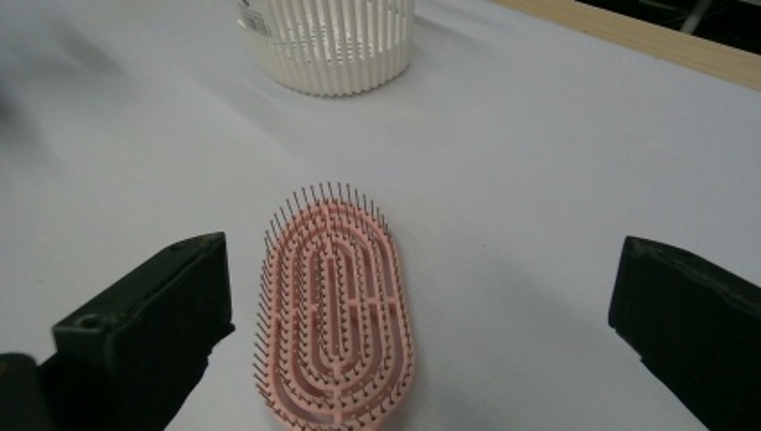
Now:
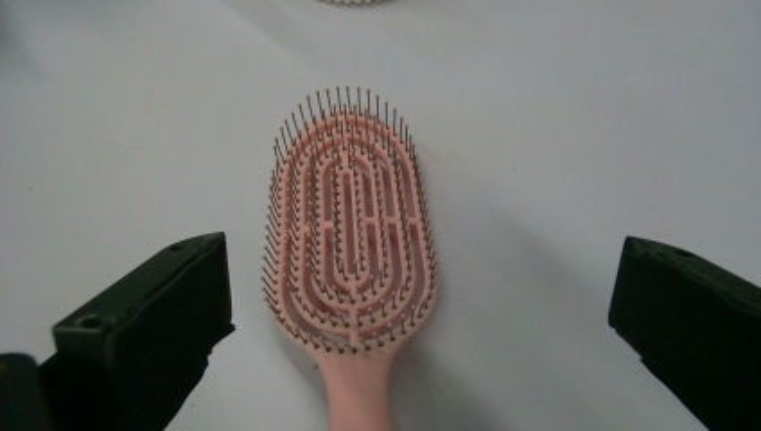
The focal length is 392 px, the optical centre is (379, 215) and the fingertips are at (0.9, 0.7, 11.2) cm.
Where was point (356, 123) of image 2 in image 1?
[338, 211]
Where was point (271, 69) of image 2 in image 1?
[262, 163]
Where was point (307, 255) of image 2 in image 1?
[295, 341]
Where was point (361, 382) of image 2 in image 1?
out of view
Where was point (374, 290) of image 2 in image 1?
[356, 370]
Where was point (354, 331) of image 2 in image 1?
[338, 412]
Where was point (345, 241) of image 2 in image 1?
[330, 323]
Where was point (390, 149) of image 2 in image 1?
[369, 234]
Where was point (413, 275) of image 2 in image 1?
[392, 354]
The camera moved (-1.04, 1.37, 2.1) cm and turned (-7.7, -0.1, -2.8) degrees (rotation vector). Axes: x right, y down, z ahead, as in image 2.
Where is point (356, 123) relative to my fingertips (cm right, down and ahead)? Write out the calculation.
In image 1: (338, 211)
Lens distortion: small
With the camera's turn undone = (338, 211) rotated by (7.7, 0.1, 2.8) degrees = (340, 156)
Parallax in y = 156 − 123 = 33 px
Pixels from centre = 156 − 215 = -59 px
Depth = (focal length × move down − pixels from centre × move ahead) ÷ parallax = (392 × 1.37 − (-59) × 2.1) ÷ 33 = (537.04 − (-123.9)) ÷ 33 = 660.94 ÷ 33 = 20.0 cm
Right of the camera = (x − centre x) × depth ÷ focal length = (356 − 379) × 20.0 ÷ 392 = -1.2 cm
Down from the camera = (y − centre y) × depth ÷ focal length = (123 − 215) × 20.0 ÷ 392 = -4.7 cm
Offset = (right, down, depth) − fingertips = (-1.2, -4.7, 20.0) − (0.9, 0.7, 11.2) = (-2.1, -5.4, 8.8) cm
If I closed now, would that point be between the fingertips? no
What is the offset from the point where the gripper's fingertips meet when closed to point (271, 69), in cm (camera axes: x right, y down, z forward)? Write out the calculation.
In image 1: (262, 163)
Lens distortion: small
With the camera's turn undone = (262, 163) rotated by (7.7, 0.1, 2.8) degrees = (263, 102)
Parallax in y = 102 − 69 = 33 px
Pixels from centre = 102 − 215 = -113 px
Depth = (focal length × move down − pixels from centre × move ahead) ÷ parallax = (392 × 1.37 − (-113) × 2.1) ÷ 33 = (537.04 − (-237.3)) ÷ 33 = 774.34 ÷ 33 = 23.5 cm
Right of the camera = (x − centre x) × depth ÷ focal length = (271 − 379) × 23.5 ÷ 392 = -6.5 cm
Down from the camera = (y − centre y) × depth ÷ focal length = (69 − 215) × 23.5 ÷ 392 = -8.8 cm
Offset = (right, down, depth) − fingertips = (-6.5, -8.8, 23.5) − (0.9, 0.7, 11.2) = (-7.4, -9.5, 12.3) cm
If I closed now, would that point be between the fingertips? no
